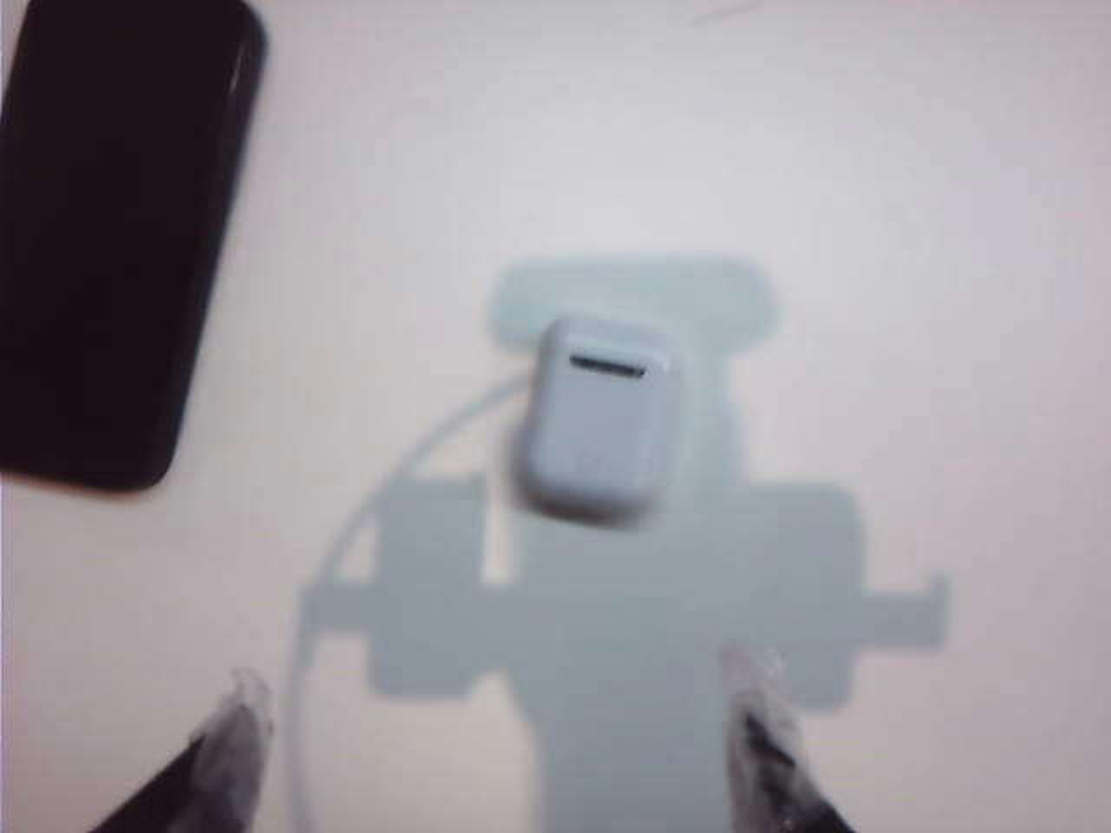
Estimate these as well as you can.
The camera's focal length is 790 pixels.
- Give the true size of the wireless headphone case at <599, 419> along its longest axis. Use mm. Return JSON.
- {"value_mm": 63}
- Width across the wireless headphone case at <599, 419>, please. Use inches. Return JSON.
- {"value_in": 1.7}
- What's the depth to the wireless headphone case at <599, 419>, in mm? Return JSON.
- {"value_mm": 226}
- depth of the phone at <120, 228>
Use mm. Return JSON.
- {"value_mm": 255}
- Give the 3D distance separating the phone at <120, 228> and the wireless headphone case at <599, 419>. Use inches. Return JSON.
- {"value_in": 6.6}
